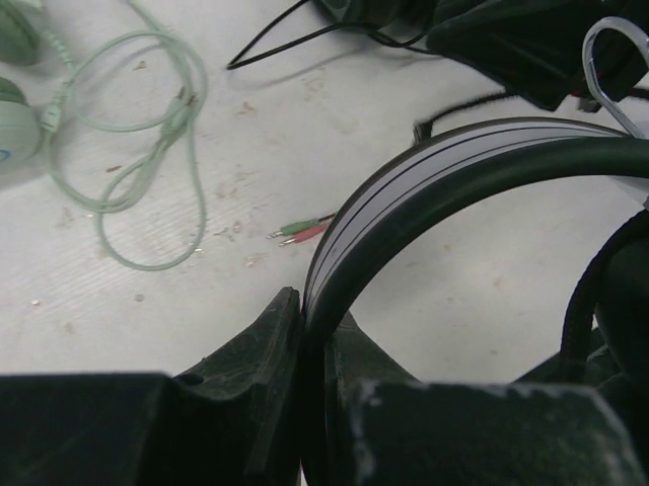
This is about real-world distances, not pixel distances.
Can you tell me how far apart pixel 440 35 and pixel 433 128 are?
208mm

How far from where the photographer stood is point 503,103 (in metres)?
0.458

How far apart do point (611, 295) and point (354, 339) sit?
101 mm

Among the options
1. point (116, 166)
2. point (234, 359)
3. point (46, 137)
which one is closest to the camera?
point (234, 359)

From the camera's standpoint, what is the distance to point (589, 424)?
3.2 cm

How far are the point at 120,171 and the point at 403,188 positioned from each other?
332 millimetres

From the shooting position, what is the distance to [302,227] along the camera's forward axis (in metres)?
0.403

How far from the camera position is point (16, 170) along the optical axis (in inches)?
13.86

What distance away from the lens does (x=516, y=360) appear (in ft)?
1.462

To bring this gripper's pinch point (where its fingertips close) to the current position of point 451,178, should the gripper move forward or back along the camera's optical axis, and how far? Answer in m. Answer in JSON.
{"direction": "back", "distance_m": 0.058}

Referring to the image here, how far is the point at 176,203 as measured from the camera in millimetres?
379

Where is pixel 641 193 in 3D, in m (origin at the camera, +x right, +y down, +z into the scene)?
(0.077, -0.012, 0.104)

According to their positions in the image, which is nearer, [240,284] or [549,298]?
[240,284]

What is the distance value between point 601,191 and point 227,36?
1.392 feet

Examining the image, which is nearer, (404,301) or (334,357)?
(334,357)

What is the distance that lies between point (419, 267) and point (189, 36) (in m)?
0.298

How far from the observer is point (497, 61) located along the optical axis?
0.761 ft

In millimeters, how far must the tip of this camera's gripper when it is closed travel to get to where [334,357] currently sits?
63

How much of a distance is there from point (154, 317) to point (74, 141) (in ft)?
0.525

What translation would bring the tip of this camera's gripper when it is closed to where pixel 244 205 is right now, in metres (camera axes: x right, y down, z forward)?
(-0.067, -0.052, 0.243)

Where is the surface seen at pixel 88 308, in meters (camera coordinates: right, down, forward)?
(-0.193, 0.054, 0.359)

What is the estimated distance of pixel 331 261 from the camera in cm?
10.6

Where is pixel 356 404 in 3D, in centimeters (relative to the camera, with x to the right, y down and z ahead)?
(0.2, 1.2, 3.3)

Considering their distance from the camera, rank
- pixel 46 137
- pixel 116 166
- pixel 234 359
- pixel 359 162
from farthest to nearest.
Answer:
1. pixel 359 162
2. pixel 116 166
3. pixel 46 137
4. pixel 234 359

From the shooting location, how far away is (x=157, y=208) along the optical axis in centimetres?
37.5

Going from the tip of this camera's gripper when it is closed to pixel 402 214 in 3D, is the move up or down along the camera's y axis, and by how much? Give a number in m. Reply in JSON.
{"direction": "up", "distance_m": 0.025}
